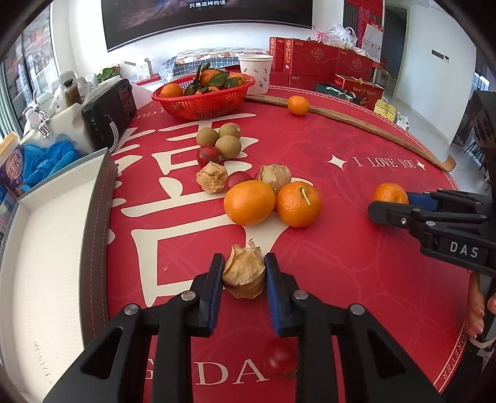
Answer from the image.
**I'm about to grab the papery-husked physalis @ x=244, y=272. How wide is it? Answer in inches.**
0.9 inches

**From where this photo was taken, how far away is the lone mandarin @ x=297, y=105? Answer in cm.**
24.8 centimetres

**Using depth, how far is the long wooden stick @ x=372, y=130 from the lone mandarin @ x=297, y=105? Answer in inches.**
5.4 inches

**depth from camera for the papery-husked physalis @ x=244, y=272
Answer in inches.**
4.0 inches

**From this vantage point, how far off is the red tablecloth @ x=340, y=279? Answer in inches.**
4.6 inches

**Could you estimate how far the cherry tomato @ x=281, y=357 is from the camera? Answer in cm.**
7.8 centimetres

